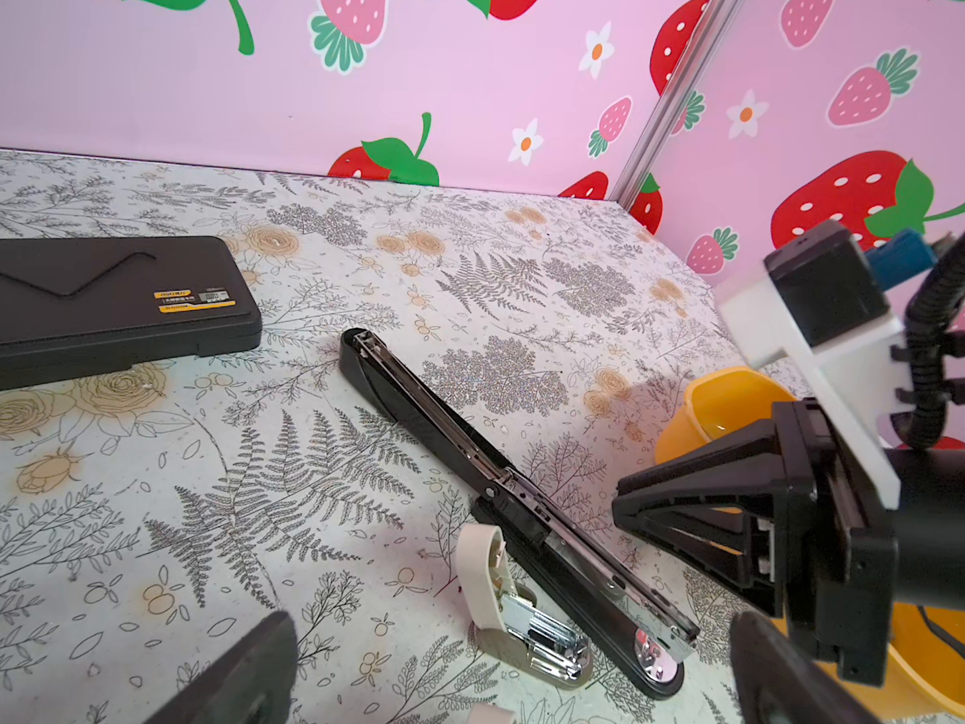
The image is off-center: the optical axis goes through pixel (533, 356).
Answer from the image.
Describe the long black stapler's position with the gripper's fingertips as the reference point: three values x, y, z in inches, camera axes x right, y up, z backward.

(0.0, -0.8, -6.8)

